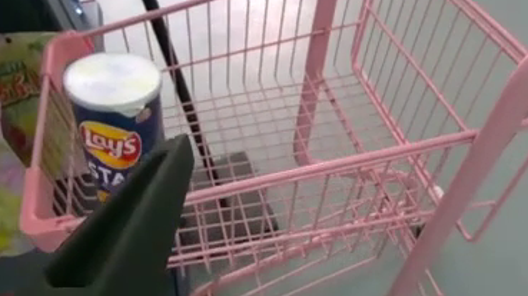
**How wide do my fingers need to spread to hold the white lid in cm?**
roughly 6.9 cm

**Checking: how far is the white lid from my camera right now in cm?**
roughly 35.7 cm

